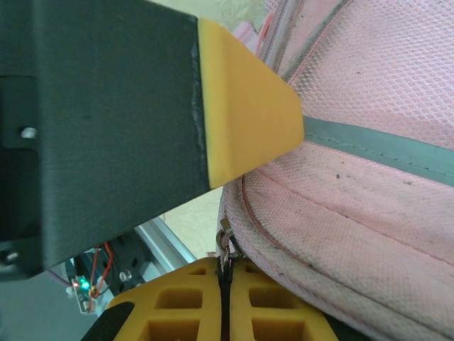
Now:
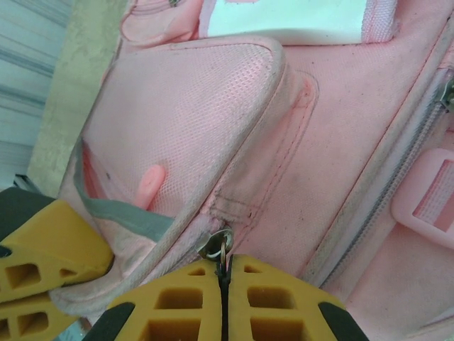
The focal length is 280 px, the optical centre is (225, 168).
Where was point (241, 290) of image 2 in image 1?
on the gripper
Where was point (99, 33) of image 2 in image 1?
out of view
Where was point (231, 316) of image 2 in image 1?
on the gripper
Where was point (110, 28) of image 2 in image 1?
out of view
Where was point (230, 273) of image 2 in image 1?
on the gripper
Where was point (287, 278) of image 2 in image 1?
on the gripper
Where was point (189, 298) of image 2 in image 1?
on the gripper
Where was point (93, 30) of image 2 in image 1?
out of view
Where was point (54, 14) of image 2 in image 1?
out of view
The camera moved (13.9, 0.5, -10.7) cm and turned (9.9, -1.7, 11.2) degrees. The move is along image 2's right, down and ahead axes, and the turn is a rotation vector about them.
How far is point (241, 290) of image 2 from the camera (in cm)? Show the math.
Match in image 1: it moves with the camera, so can't triangulate
Depth by eye: about 6.8 cm
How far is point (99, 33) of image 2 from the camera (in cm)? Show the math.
Match in image 1: out of view, so can't triangulate
Depth by eye: about 47.2 cm
